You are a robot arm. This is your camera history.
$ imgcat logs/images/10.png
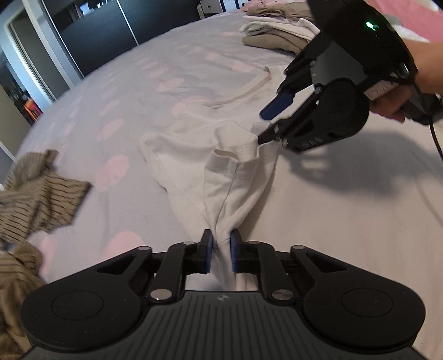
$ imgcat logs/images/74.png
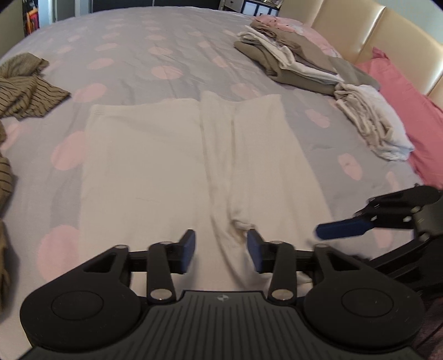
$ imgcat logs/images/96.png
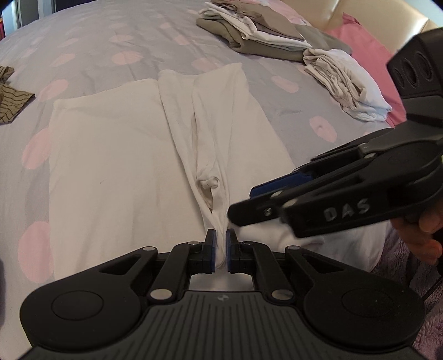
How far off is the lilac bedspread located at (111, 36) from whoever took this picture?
approximately 16.0 inches

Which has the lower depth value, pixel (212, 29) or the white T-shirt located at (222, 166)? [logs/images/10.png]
the white T-shirt located at (222, 166)

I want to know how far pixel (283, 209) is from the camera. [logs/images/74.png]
approximately 10.0 inches

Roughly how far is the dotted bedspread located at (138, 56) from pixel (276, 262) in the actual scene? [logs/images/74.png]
approximately 22.1 inches

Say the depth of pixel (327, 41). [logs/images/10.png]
approximately 5.8 inches

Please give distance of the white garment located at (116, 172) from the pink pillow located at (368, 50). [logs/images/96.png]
approximately 37.0 inches

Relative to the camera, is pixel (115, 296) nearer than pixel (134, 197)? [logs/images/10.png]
yes

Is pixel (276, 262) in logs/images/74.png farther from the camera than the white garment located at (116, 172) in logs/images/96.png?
no

